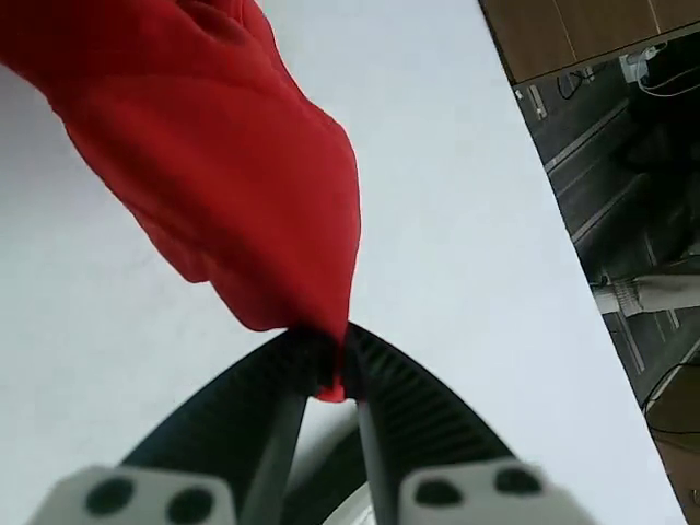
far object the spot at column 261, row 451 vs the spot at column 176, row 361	the spot at column 176, row 361
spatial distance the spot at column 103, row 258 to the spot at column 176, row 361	0.069m
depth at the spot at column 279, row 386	0.105m
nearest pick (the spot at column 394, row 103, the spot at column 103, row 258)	the spot at column 103, row 258
